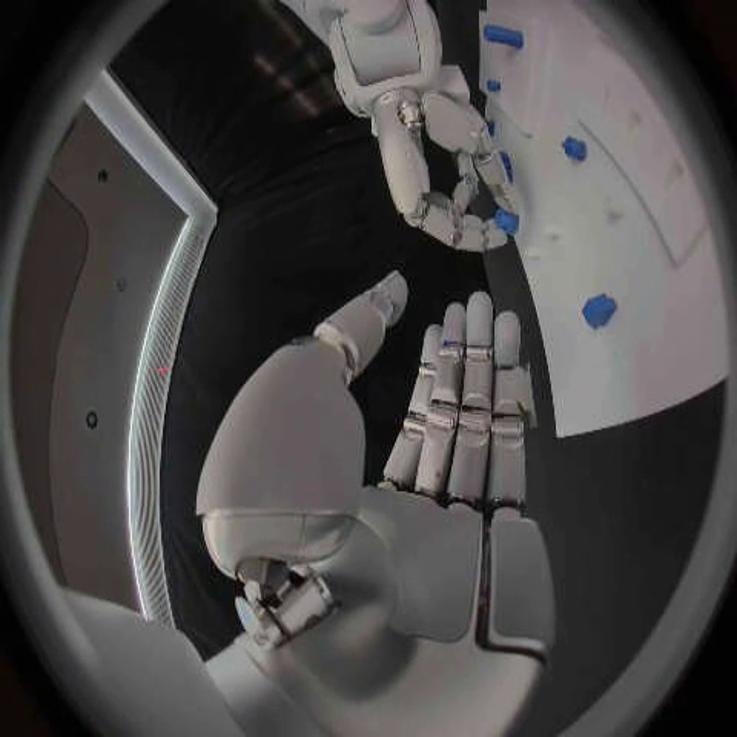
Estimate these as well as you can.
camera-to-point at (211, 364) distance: 36.0 inches
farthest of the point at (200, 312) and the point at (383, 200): the point at (200, 312)
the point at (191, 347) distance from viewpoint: 40.0 inches
